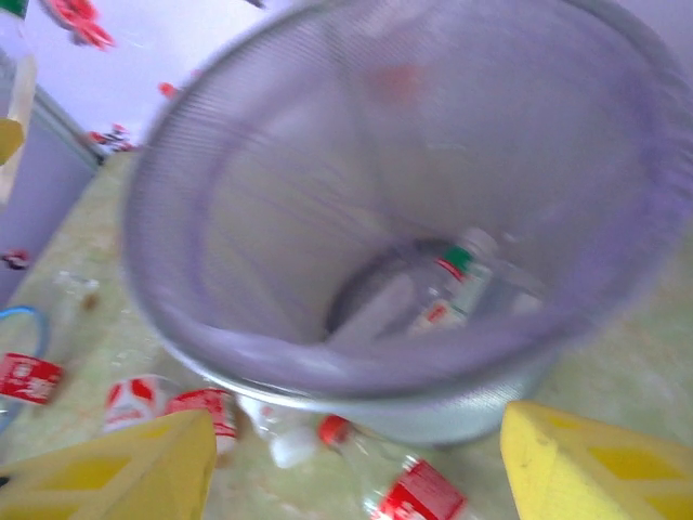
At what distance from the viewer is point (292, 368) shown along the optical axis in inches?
5.87

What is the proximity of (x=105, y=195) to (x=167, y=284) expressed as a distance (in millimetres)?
611

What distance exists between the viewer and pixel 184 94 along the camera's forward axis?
258mm

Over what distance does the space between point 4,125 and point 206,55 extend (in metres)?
0.313

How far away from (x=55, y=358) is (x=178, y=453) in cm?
59.6

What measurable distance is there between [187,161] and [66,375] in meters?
0.427

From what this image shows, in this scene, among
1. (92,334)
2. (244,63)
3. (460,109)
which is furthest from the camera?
(92,334)

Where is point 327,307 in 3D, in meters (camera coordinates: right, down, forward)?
(-0.023, 0.048, 0.437)

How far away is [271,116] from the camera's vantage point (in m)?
0.298

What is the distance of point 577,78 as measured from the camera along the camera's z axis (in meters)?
0.223

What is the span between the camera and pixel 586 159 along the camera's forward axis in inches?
9.08

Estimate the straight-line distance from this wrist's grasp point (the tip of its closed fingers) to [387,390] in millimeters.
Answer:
43

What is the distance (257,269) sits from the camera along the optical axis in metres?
0.307

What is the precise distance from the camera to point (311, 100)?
30.4cm

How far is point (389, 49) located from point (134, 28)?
43.0 cm

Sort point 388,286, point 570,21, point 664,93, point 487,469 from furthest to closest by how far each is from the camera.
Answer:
1. point 388,286
2. point 487,469
3. point 570,21
4. point 664,93

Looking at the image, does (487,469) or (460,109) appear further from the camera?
(487,469)

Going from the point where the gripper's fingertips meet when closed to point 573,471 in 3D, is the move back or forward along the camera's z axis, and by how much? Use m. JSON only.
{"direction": "back", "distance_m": 0.029}

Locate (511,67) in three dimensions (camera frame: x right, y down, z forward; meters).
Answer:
(0.100, -0.119, 0.258)

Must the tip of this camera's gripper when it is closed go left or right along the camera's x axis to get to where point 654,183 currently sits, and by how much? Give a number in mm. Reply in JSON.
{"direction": "right", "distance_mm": 114}

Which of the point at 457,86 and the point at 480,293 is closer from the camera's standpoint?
the point at 457,86

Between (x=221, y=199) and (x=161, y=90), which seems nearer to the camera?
(x=221, y=199)

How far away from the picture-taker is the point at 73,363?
0.534m

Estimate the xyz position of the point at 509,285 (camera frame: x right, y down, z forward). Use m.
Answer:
(0.131, 0.020, 0.345)

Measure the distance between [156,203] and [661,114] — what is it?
24.3 centimetres

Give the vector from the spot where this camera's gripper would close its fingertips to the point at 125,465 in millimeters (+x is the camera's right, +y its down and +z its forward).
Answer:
(-39, -3, -24)

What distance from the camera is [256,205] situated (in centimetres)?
30.6
